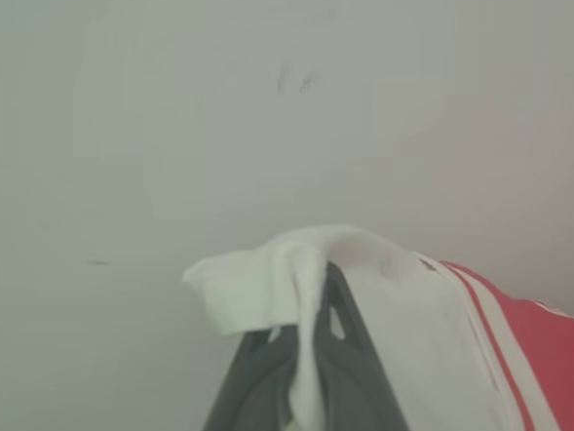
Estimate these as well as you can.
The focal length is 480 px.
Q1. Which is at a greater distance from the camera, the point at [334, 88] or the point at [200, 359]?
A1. point at [200, 359]

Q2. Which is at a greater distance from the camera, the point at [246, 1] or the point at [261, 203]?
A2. point at [261, 203]

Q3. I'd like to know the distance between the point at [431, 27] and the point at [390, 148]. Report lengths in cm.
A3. 6.0

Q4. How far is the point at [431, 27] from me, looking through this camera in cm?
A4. 22.6

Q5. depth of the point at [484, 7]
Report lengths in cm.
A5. 22.3

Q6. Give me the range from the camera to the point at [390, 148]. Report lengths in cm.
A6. 24.7

